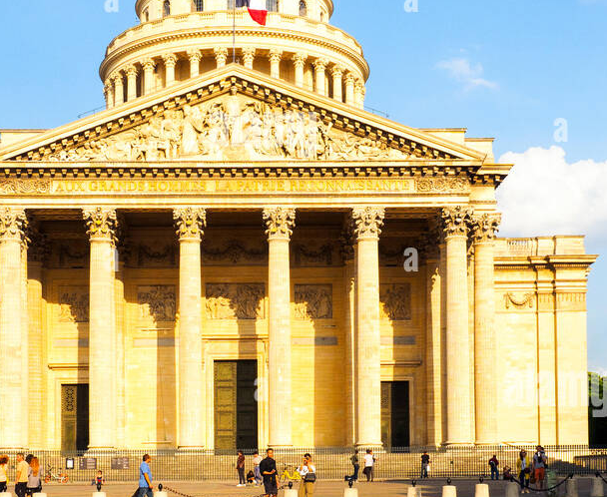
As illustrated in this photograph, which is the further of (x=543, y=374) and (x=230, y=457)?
(x=543, y=374)

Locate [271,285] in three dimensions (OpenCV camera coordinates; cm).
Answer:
(-149, 170, 5692)

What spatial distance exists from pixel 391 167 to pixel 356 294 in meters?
6.14

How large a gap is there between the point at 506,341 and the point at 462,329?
11.5 meters

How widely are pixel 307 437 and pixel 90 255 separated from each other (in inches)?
569

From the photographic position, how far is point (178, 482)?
50380mm

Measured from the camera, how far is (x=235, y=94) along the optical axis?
57.5 m

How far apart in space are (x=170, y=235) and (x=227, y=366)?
731 cm

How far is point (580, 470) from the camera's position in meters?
55.8

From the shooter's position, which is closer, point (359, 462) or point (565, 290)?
point (359, 462)

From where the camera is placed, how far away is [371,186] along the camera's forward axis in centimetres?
5738

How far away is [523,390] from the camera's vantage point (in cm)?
6816

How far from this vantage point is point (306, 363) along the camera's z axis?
6382 centimetres

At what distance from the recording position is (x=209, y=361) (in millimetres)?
63020

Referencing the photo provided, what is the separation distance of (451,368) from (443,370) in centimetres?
223

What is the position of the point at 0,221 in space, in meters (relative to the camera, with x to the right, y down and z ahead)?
(-13.80, -1.24, 56.19)

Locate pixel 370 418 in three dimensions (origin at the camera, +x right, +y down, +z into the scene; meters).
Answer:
(2.99, 7.58, 56.09)

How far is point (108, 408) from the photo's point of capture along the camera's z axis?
56176 millimetres

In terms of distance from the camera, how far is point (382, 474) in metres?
54.5

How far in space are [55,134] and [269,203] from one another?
1022 cm

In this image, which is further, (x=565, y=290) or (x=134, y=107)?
(x=565, y=290)
